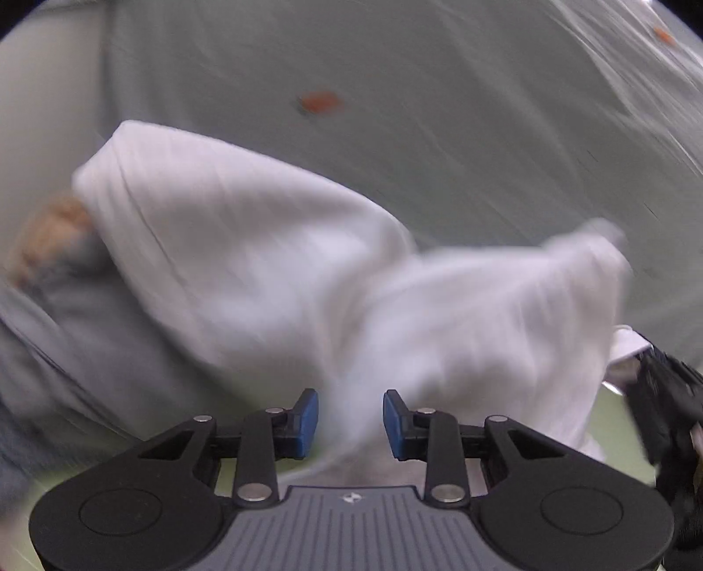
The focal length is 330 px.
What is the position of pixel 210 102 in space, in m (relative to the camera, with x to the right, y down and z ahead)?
(-0.264, -0.384, 0.464)

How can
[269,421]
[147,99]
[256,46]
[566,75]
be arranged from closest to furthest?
[269,421]
[566,75]
[256,46]
[147,99]

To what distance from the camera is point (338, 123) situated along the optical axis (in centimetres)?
46.1

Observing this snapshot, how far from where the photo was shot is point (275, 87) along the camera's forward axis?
1.420ft

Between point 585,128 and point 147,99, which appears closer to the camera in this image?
point 585,128

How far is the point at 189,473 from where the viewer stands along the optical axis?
0.199 ft

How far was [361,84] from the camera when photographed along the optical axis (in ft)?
1.321

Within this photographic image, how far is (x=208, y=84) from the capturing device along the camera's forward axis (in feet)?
1.447

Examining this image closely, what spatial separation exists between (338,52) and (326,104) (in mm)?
91

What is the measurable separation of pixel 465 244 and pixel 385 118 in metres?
0.258

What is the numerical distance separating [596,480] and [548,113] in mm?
509

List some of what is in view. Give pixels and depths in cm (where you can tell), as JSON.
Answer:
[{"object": "pale grey-green table", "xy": [619, 435], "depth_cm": 60.8}, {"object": "crumpled white cloth garment", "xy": [264, 264]}]

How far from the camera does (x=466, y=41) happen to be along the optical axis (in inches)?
12.51

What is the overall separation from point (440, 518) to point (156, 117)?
716 mm

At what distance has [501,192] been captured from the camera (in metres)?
0.471

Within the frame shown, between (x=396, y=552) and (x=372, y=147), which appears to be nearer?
(x=396, y=552)

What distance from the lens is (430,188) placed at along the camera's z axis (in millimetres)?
504

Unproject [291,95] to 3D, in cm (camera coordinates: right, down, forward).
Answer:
(-10.2, -35.1, 43.8)
